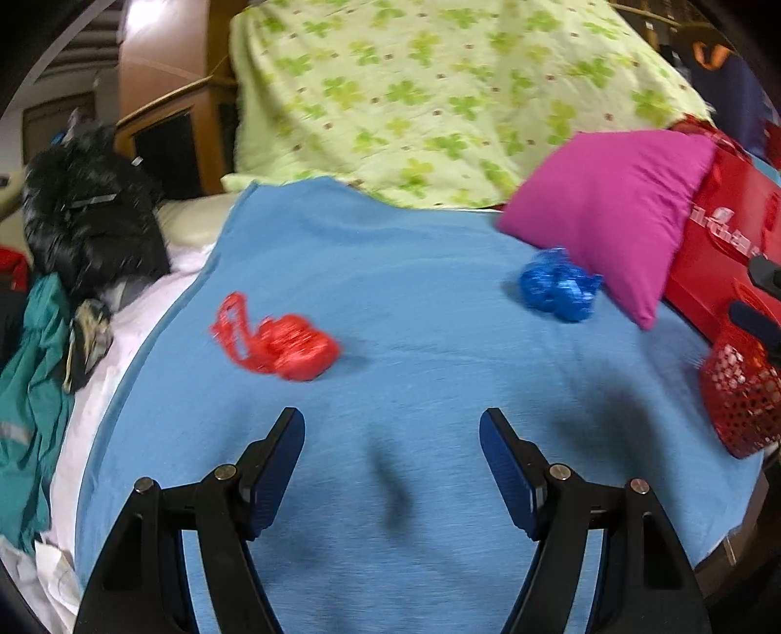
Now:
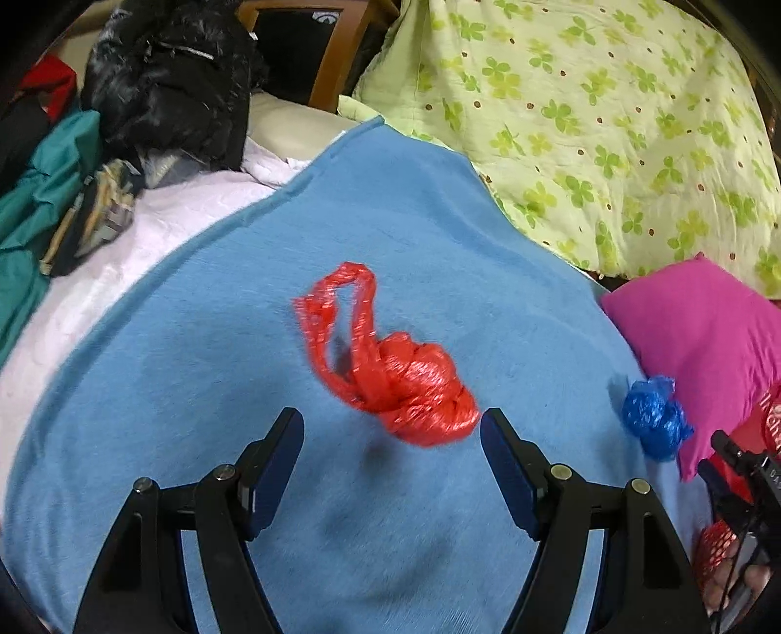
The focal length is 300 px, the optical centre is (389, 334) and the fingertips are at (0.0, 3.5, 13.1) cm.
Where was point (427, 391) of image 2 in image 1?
[291, 342]
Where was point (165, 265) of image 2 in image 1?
[142, 351]
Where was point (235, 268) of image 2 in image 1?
[184, 334]
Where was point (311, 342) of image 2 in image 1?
[225, 348]
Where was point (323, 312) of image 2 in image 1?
[225, 328]
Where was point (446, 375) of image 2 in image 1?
[300, 328]
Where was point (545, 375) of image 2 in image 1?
[421, 304]
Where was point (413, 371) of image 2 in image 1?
[278, 335]
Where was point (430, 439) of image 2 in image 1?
[304, 370]
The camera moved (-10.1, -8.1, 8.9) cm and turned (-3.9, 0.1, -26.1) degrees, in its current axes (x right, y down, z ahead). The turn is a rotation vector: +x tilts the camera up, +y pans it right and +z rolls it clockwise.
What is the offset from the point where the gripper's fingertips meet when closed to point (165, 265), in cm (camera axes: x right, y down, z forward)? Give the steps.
In image 1: (142, 351)
Lens distortion: too large to triangulate
Depth ≈ 19.4 cm
Right of the camera ≈ -18.7 cm
Down from the camera ≈ -5.8 cm
Offset = (right, down, depth) − fingertips = (-18.7, -5.8, 19.4) − (0.0, 3.5, 13.1) = (-18.7, -9.3, 6.3) cm
Would closing now pinch that exact spot? no
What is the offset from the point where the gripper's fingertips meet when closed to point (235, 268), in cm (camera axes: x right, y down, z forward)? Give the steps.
In image 1: (184, 334)
Lens distortion: too large to triangulate
Depth ≈ 22.7 cm
Right of the camera ≈ -13.2 cm
Down from the camera ≈ -5.6 cm
Offset = (right, down, depth) − fingertips = (-13.2, -5.6, 22.7) − (0.0, 3.5, 13.1) = (-13.2, -9.1, 9.6) cm
Would closing now pinch that exact spot? no
